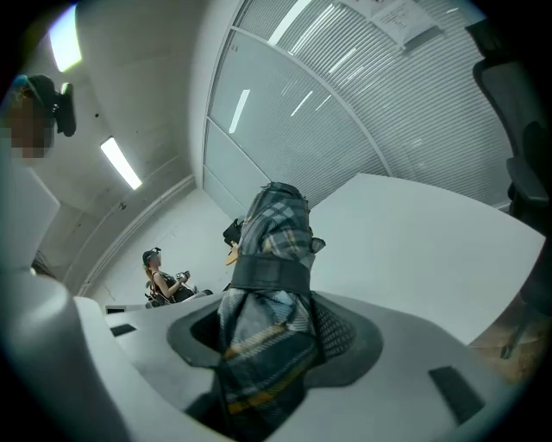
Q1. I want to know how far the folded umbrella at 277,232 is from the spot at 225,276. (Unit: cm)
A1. ~318 cm

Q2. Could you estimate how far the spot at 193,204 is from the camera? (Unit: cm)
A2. ~281 cm

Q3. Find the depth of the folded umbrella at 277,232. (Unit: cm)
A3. ~10 cm

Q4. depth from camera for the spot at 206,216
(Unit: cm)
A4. ~289 cm

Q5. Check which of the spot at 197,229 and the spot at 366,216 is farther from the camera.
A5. the spot at 197,229

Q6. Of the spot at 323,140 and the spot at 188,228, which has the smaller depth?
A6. the spot at 323,140

